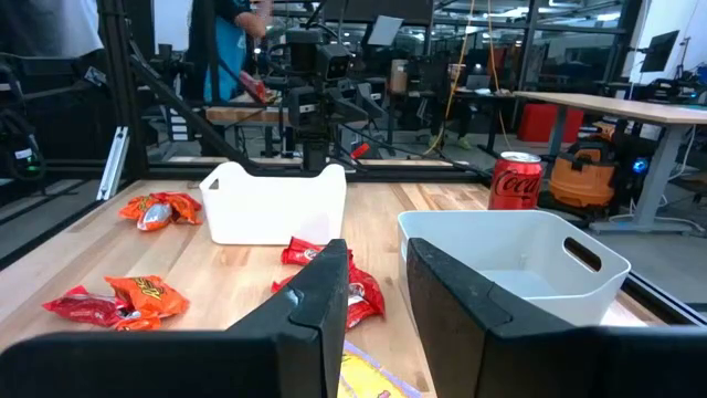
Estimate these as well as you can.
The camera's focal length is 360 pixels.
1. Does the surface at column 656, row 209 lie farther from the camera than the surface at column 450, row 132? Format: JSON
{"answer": false}
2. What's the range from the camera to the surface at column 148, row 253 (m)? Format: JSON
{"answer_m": 0.46}
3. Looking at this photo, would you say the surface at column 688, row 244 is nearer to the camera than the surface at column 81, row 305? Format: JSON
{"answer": false}
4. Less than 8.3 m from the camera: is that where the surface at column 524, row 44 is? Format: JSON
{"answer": true}
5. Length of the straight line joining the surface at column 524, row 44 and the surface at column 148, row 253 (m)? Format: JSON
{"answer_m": 4.99}
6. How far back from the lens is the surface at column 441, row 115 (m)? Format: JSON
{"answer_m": 4.09}
